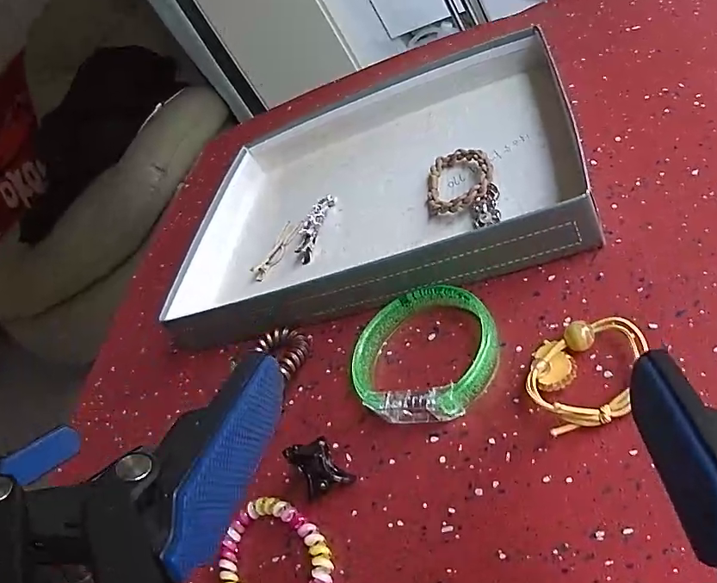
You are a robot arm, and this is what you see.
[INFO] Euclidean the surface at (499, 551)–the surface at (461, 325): 4.6 inches
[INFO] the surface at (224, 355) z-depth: 14.1 inches
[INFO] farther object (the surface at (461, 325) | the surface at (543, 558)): the surface at (461, 325)
